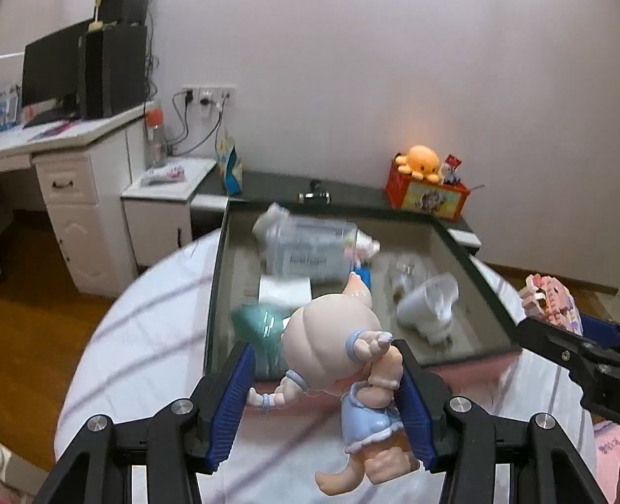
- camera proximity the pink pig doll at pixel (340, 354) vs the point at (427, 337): The pink pig doll at pixel (340, 354).
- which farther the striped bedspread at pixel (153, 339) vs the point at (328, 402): The striped bedspread at pixel (153, 339).
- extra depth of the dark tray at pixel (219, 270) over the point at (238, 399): 182 mm.
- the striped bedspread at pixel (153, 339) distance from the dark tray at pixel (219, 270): 90 mm.
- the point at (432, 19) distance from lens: 922 mm.
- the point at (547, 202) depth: 1382 mm.
